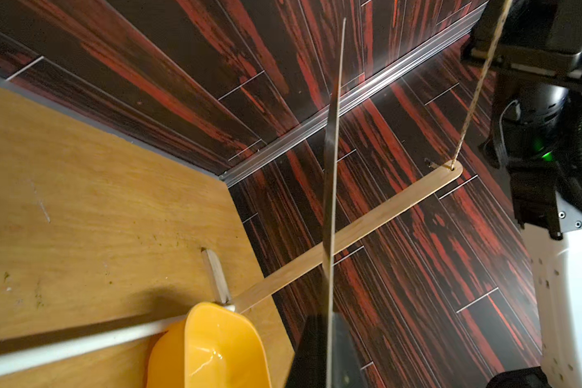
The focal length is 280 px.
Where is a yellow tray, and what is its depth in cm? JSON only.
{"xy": [207, 361], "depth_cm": 38.2}
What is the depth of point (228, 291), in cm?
50.1
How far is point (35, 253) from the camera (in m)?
0.265
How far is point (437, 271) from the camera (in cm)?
65.5
